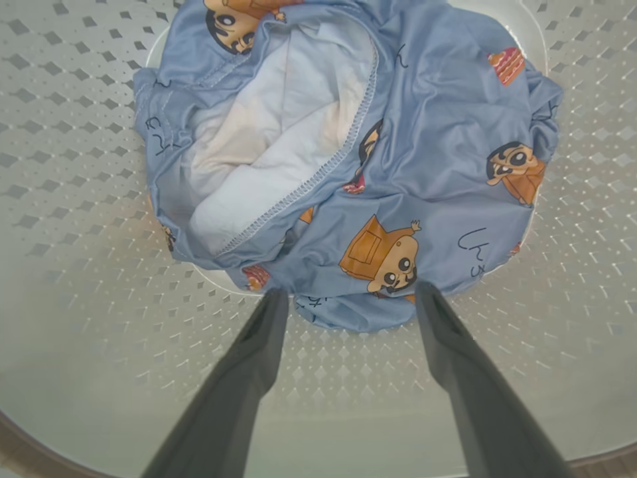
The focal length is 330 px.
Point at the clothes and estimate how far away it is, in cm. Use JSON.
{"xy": [426, 166], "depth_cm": 18.4}
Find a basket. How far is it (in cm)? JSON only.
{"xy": [617, 219], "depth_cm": 15.5}
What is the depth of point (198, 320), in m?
0.204
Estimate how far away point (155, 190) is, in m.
0.176
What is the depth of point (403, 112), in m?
0.178
